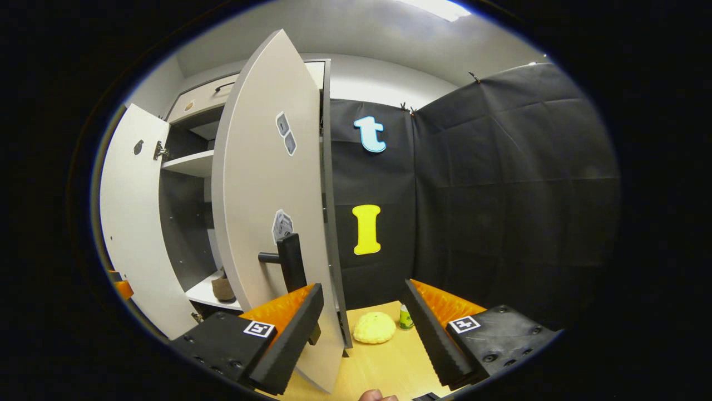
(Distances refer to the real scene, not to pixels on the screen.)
* **distance from pixel (375, 219) to pixel (227, 117):** 991 millimetres
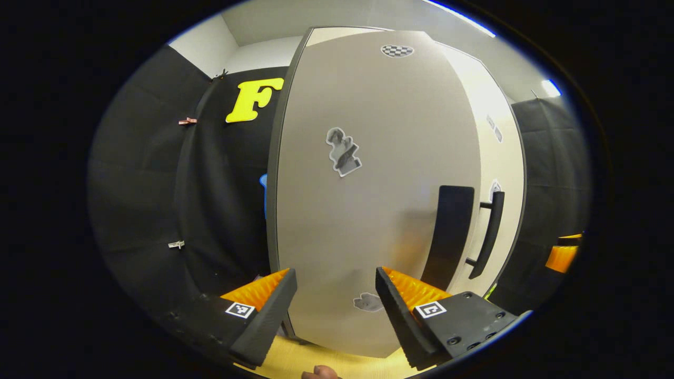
* **distance from pixel (270, 83) to pixel (254, 231):** 920 millimetres
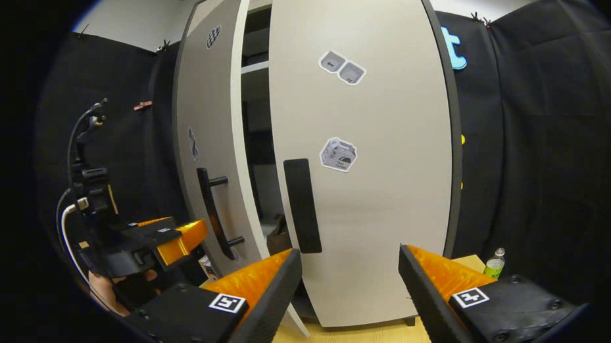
* **distance from pixel (504, 65) to pixel (444, 156):** 1050 millimetres
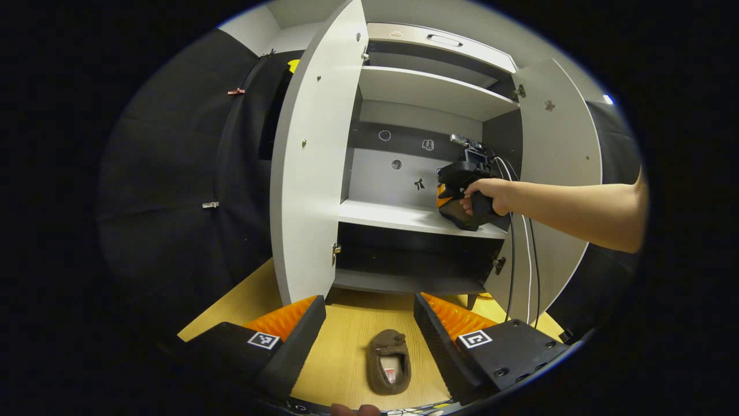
* **distance from pixel (249, 145) to pixel (459, 320):** 1071 millimetres
